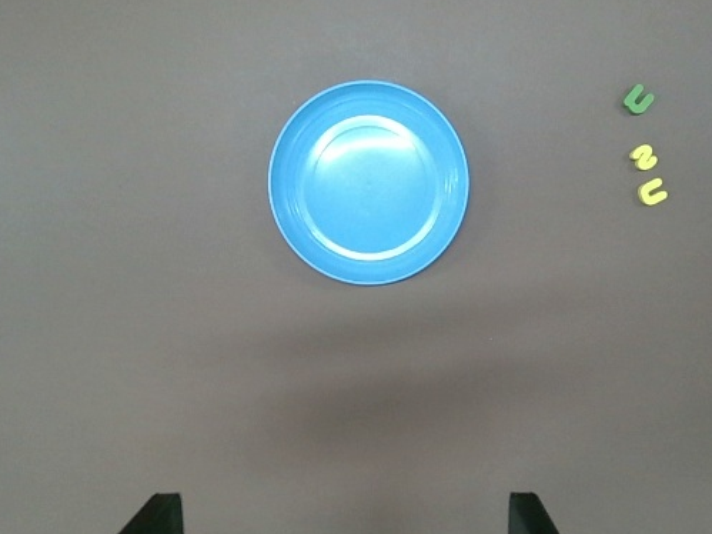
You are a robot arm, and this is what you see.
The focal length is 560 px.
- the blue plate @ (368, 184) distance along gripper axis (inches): 16
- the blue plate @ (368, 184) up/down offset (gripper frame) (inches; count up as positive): 5
